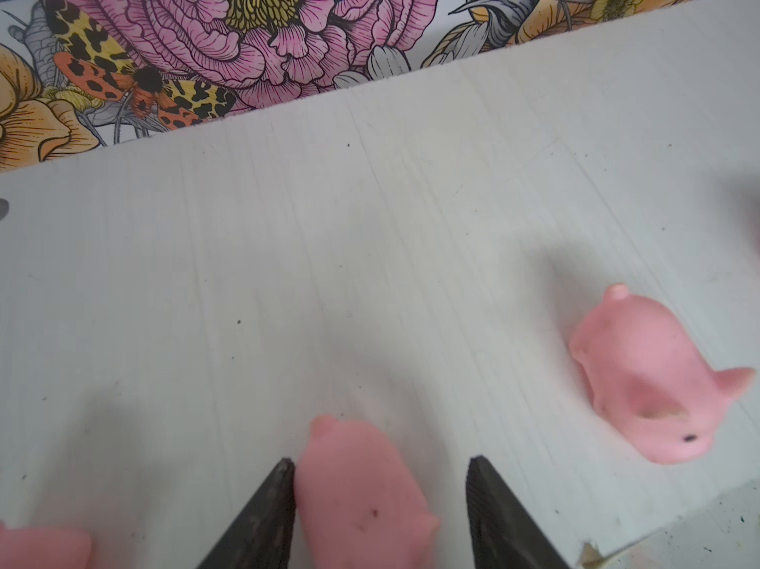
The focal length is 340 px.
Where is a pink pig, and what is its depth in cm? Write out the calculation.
Pixel: (661, 396)
Edge pixels: (614, 427), (684, 331)
Size in the image = sqrt((684 - 614)^2 + (427 - 331)^2) = 119 px
Real size: about 3.3 cm
Distance = focal length * real size / size in the image = 340 * 3.3 / 119 = 9.4 cm
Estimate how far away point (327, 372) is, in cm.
11.7
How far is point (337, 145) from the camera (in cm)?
15.4
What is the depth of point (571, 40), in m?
0.182
